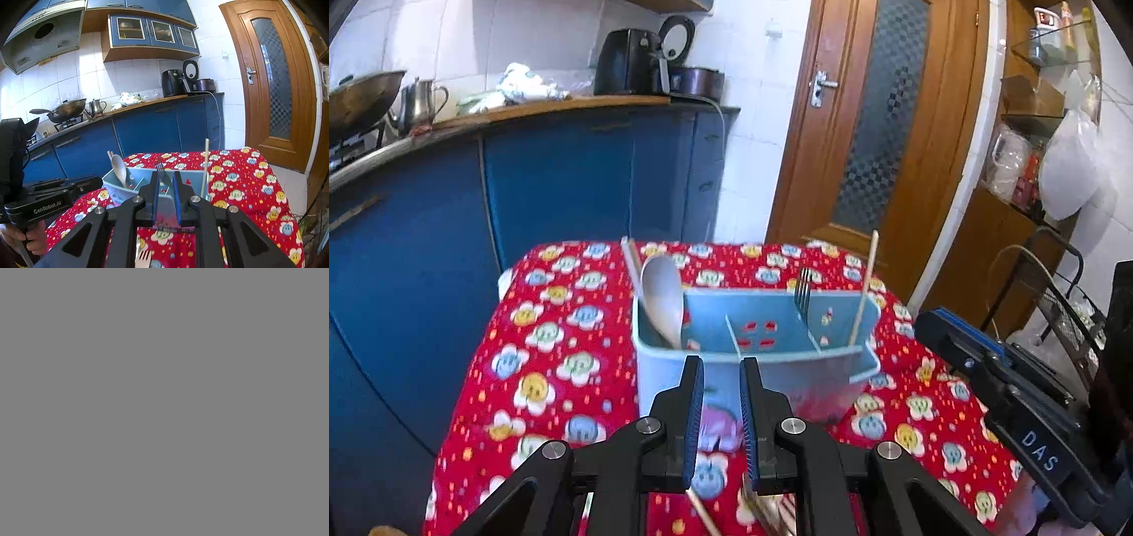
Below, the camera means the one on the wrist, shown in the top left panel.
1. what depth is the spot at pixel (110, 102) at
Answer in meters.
1.080 m.
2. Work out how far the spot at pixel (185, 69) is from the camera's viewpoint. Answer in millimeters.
1278 mm.
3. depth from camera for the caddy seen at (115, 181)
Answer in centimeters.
24.7 cm.
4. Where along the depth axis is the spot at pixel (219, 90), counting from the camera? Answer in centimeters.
130.9 cm.
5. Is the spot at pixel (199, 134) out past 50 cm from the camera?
Yes.
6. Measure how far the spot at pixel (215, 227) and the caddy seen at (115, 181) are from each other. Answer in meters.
0.240 m.
